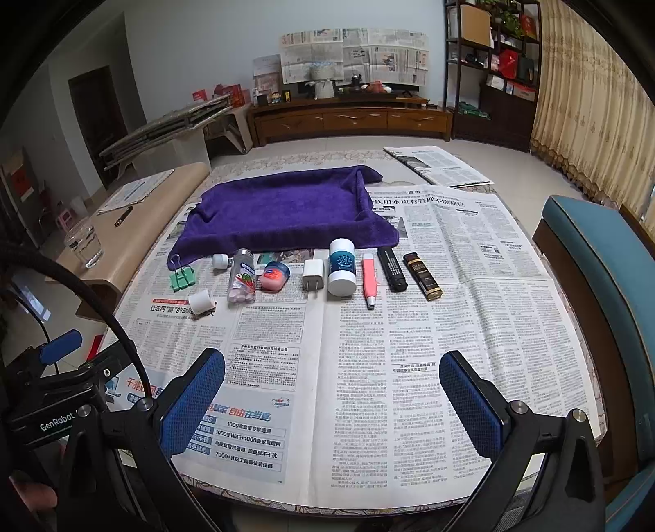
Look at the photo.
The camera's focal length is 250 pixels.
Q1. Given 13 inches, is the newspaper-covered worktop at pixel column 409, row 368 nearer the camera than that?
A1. yes

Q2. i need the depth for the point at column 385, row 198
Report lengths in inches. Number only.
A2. 18.7

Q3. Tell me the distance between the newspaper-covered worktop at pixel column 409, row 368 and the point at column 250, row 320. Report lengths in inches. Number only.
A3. 8.0

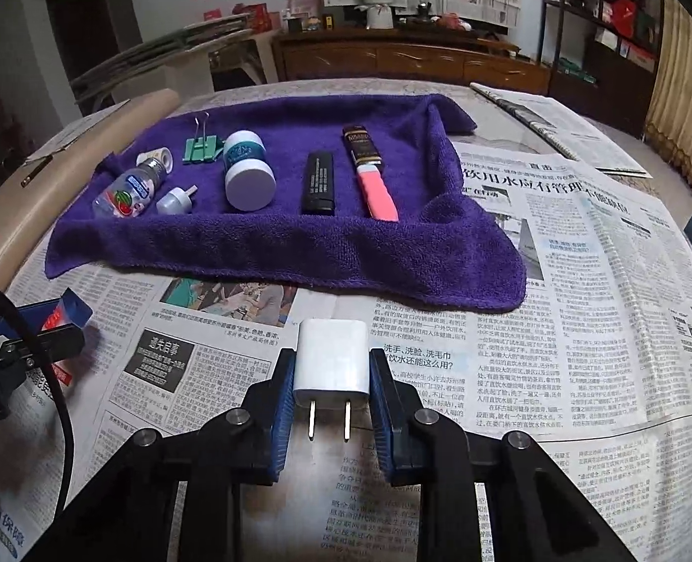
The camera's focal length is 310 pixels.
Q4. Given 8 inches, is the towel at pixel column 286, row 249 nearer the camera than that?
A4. yes

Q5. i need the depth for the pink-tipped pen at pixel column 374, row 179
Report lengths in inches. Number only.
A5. 8.2

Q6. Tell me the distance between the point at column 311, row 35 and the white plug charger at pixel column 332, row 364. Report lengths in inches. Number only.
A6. 83.6

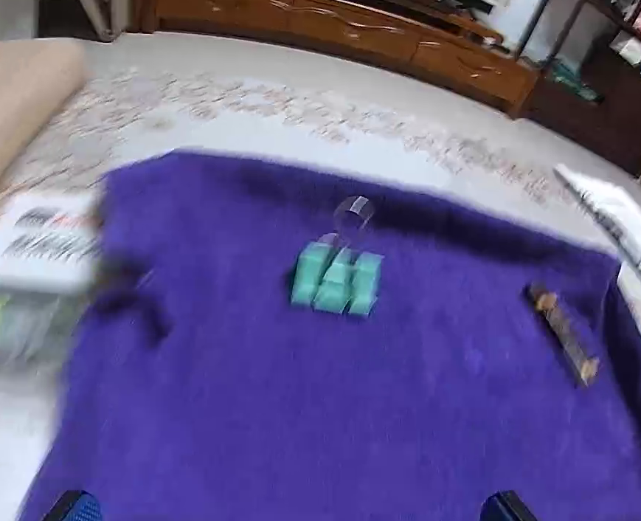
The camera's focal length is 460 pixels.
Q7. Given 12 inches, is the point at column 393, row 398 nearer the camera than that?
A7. yes

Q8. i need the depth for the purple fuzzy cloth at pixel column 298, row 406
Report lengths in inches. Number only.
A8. 7.4

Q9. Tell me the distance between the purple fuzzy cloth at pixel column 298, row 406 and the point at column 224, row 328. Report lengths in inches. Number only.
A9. 2.0

